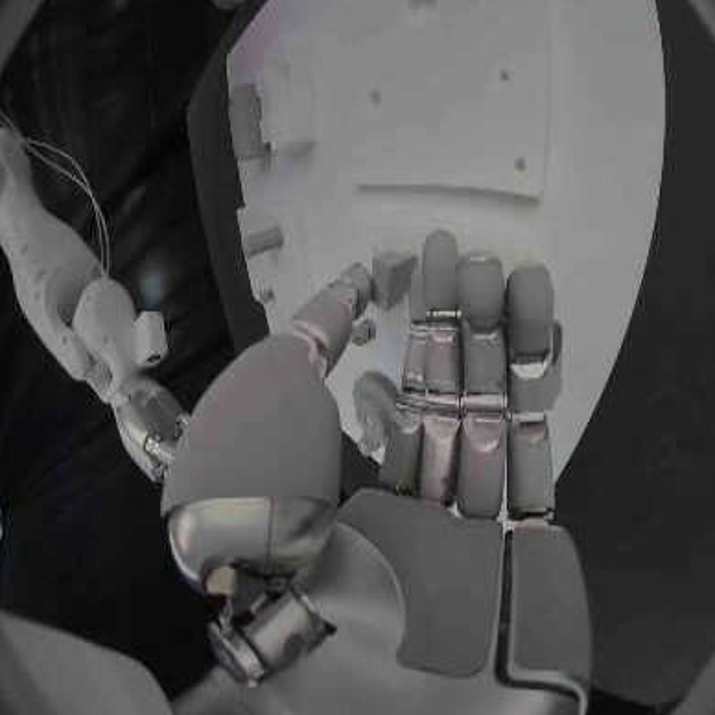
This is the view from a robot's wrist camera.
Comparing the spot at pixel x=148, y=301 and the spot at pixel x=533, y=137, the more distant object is the spot at pixel x=148, y=301.
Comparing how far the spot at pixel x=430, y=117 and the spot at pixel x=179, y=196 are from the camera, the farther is the spot at pixel x=179, y=196.
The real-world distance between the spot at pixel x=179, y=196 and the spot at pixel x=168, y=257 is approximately 10.2 inches.
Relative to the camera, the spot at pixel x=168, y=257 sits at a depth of 41.5 inches.
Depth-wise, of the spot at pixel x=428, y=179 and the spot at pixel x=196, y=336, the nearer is the spot at pixel x=428, y=179.
